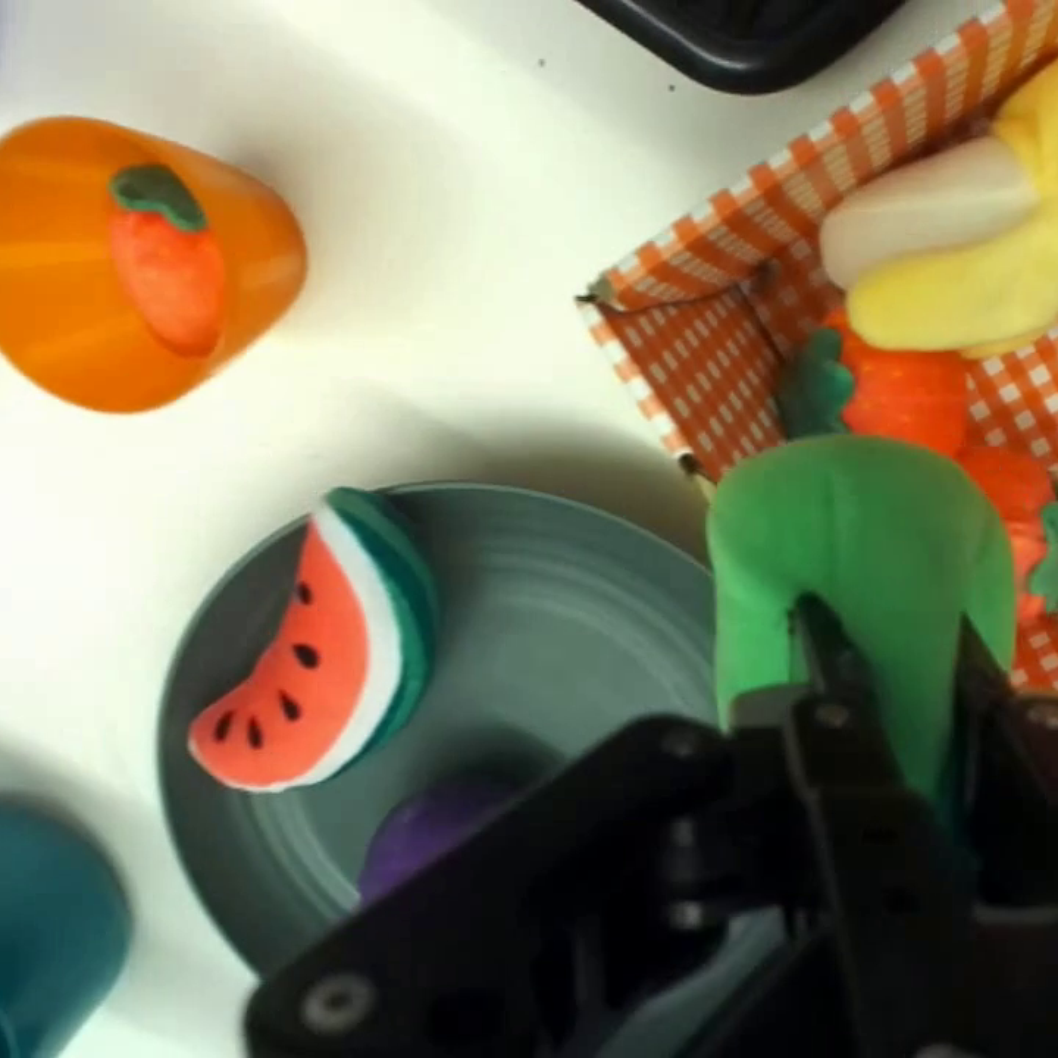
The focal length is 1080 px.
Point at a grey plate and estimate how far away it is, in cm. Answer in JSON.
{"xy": [575, 648], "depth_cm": 38.8}
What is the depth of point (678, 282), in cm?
27.5
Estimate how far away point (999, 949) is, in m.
0.09
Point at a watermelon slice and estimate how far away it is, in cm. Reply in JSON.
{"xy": [326, 695], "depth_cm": 34.6}
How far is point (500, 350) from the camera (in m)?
0.36
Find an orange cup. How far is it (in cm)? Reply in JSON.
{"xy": [59, 318], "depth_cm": 31.4}
